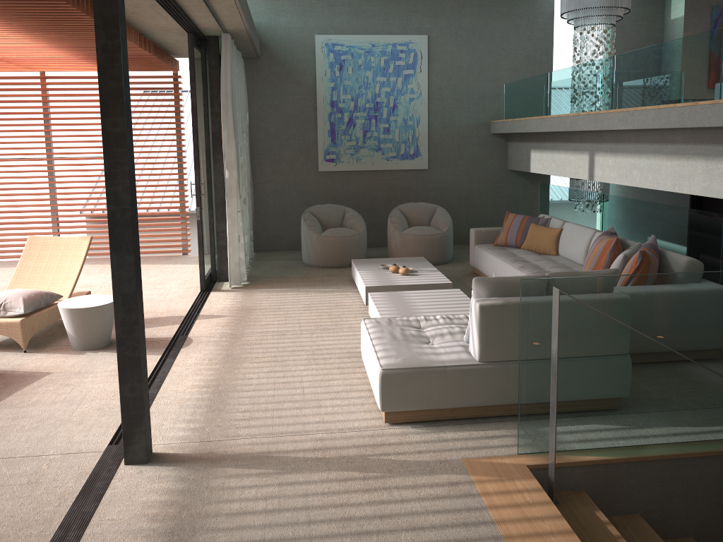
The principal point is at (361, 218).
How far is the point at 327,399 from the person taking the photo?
4.18 m

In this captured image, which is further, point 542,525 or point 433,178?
point 433,178

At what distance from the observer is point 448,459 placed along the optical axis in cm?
338

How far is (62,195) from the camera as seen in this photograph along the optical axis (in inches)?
617

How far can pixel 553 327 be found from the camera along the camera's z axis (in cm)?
315

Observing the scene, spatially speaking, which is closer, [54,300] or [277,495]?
[277,495]

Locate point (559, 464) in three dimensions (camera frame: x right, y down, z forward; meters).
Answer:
(1.05, 1.31, 3.32)

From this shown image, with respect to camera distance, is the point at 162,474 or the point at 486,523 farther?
the point at 162,474

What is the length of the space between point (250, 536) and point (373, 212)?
7293 mm

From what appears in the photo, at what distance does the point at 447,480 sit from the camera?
3.16m

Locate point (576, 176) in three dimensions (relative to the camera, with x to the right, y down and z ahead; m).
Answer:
(2.61, -0.52, 7.58)

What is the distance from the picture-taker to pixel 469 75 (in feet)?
32.0

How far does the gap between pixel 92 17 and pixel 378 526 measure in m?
4.57

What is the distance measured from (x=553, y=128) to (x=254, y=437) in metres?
5.39

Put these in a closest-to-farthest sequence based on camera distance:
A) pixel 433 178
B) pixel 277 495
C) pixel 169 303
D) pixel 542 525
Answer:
pixel 542 525 < pixel 277 495 < pixel 169 303 < pixel 433 178

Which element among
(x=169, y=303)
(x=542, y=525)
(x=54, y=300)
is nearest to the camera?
(x=542, y=525)

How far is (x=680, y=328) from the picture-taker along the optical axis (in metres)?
3.42

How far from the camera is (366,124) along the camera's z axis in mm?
9633

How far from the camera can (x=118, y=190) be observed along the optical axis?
3182 mm

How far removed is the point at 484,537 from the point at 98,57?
2.88m

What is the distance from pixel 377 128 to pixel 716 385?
6813mm

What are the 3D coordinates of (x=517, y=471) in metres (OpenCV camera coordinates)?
(0.81, 1.31, 3.24)

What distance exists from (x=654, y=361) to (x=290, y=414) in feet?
7.13
